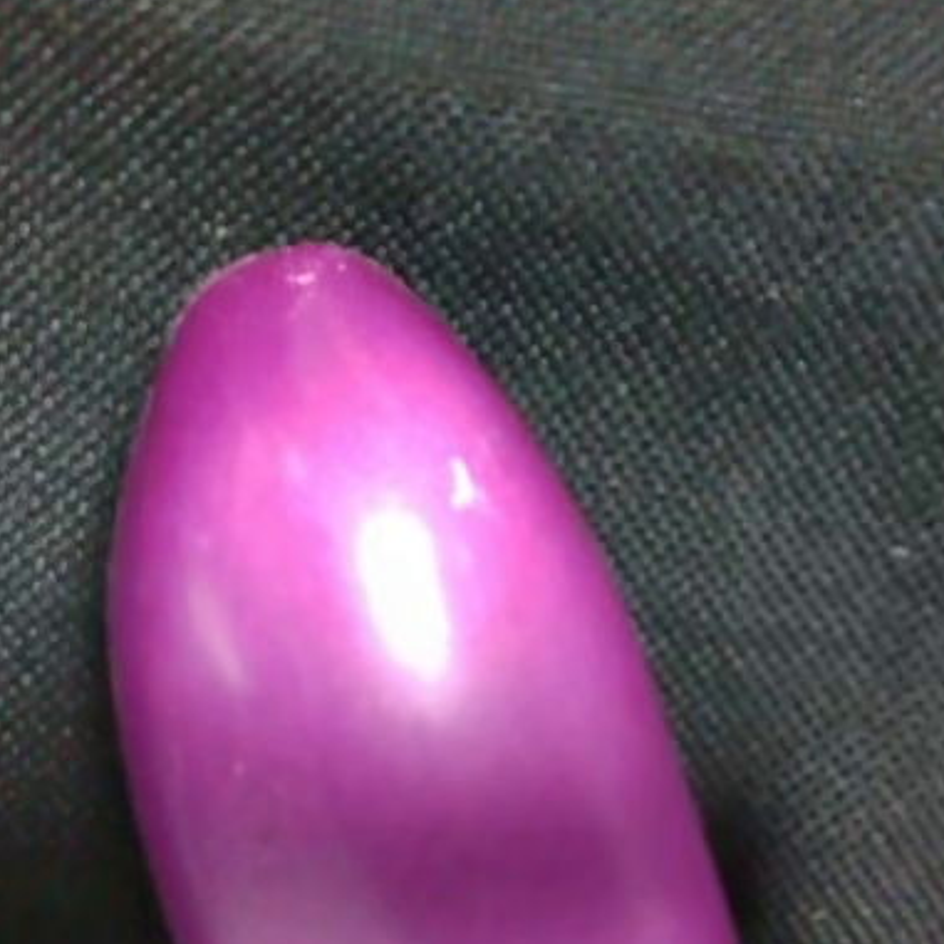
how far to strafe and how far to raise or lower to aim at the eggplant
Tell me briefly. 0.004 metres left and 0.009 metres up in the tool frame.
